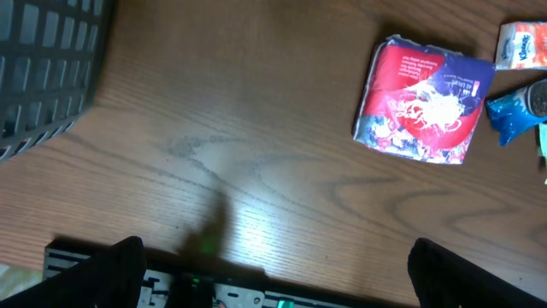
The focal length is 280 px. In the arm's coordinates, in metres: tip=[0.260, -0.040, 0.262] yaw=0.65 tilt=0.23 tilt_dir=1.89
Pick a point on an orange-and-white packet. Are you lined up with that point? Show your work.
Orange-and-white packet: at (521, 54)
Where the gripper would land: (258, 130)
Gap right in the image ≈ 0.307 m
Gap up in the image ≈ 0.095 m
Image right, in the arm's axes = (cos(yaw), sin(yaw)) = (cos(0.65), sin(0.65)) = (0.796, 0.605)
Image up, in the arm's axes = (-sin(yaw), cos(yaw)) = (-0.605, 0.796)
Move = gap right × image right + gap up × image up = 0.307 × (0.796, 0.605) + 0.095 × (-0.605, 0.796) = (0.187, 0.261) m
Goal = tip + move = (0.260, -0.040) + (0.187, 0.261) = (0.447, 0.221) m
Distance to move = √(0.187² + 0.261²) = 0.321 m
Lined up (within 0.02 m)? 0.321 ≥ 0.02, so no
